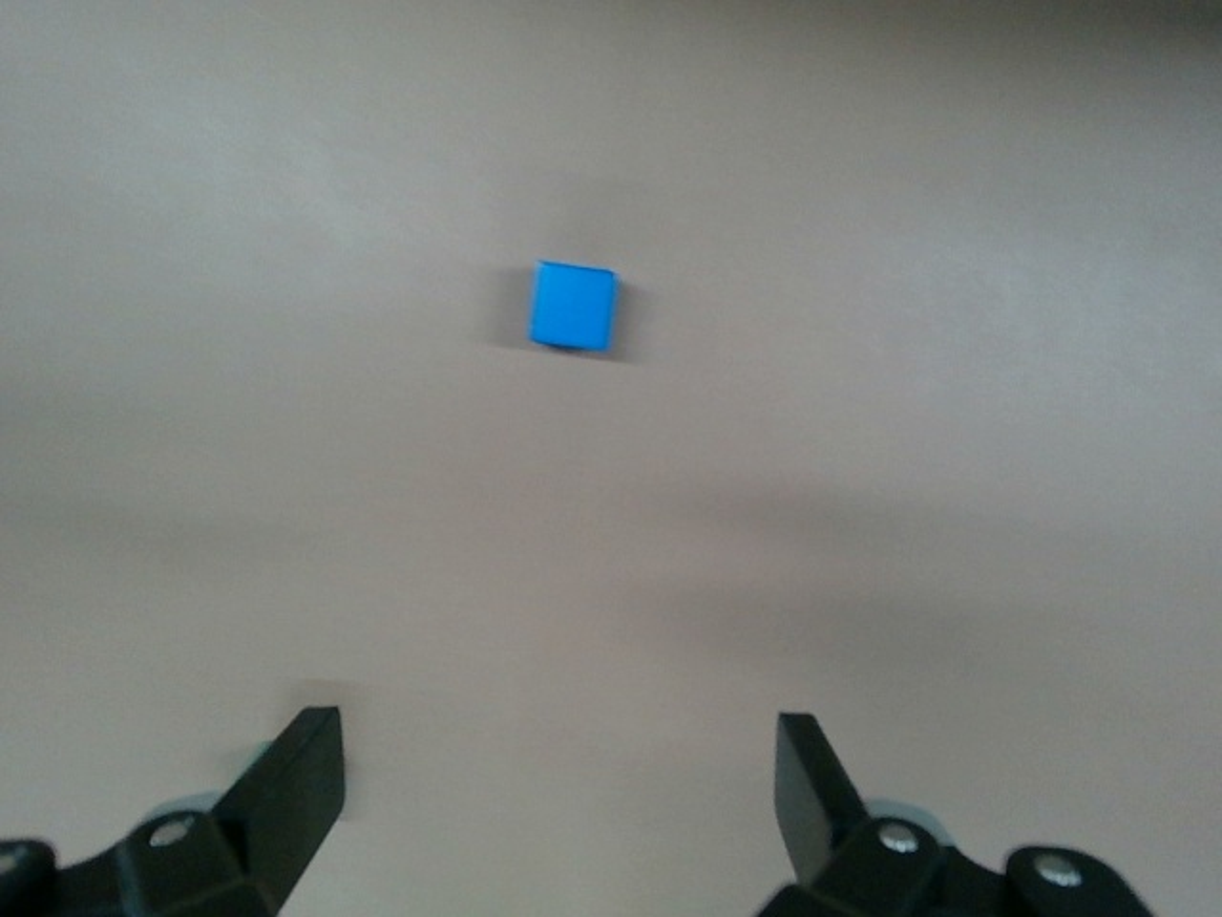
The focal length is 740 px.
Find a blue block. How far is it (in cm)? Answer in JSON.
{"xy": [575, 297], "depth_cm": 45.8}
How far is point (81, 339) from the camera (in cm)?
49.4
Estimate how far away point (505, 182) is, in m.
0.490
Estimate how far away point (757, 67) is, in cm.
48.4
